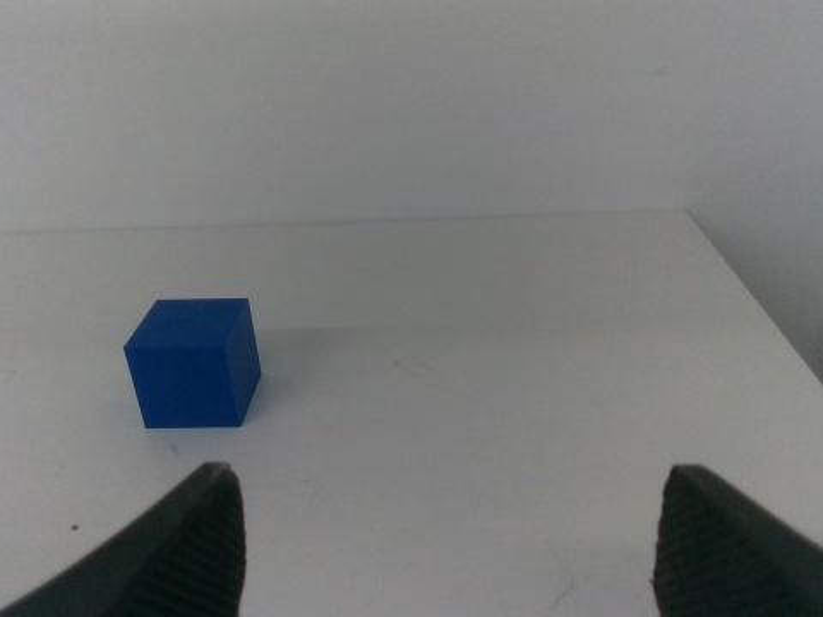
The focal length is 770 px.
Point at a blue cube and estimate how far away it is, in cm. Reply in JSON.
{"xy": [192, 352], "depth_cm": 38.8}
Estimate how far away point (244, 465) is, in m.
0.386
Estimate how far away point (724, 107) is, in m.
0.607
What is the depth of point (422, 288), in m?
0.541
